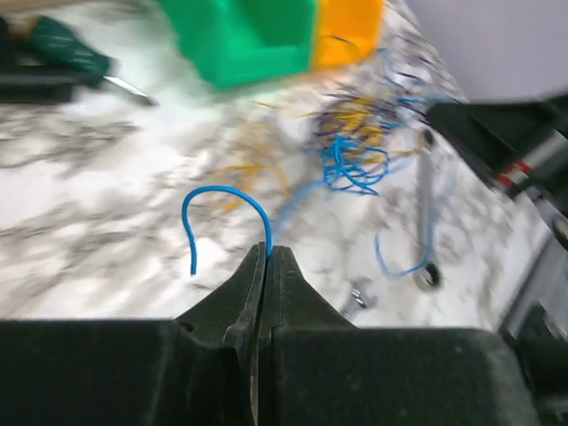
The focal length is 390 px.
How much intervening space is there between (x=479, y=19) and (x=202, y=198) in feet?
1.870

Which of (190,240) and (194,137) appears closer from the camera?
(190,240)

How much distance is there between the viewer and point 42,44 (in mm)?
265

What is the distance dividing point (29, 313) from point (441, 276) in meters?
0.384

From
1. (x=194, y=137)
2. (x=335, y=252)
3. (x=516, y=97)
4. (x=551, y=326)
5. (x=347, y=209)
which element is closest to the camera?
(x=194, y=137)

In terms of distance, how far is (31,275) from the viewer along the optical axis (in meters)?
0.241

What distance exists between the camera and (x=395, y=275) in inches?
16.24

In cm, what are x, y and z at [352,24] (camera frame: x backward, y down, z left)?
(-47.4, -23.1, -8.3)

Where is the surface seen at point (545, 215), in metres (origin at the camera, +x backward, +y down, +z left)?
(-0.667, 0.004, -0.453)

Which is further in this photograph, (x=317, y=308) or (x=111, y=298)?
(x=111, y=298)

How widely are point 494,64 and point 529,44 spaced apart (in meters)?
0.055

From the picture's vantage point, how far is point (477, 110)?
0.972ft

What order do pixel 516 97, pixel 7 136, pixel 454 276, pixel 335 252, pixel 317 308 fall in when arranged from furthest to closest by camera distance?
pixel 516 97
pixel 454 276
pixel 335 252
pixel 7 136
pixel 317 308

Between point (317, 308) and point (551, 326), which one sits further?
point (551, 326)

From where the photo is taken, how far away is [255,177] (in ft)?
1.179

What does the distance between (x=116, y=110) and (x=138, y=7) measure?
0.116m

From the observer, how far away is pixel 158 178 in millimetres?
308

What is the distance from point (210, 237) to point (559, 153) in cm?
25.4

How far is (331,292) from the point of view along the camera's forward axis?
360 mm

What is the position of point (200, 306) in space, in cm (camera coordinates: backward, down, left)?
(-8.8, 2.1, 1.9)

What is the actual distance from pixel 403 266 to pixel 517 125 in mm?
192

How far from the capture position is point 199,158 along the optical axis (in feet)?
1.097

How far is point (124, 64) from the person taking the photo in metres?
0.326
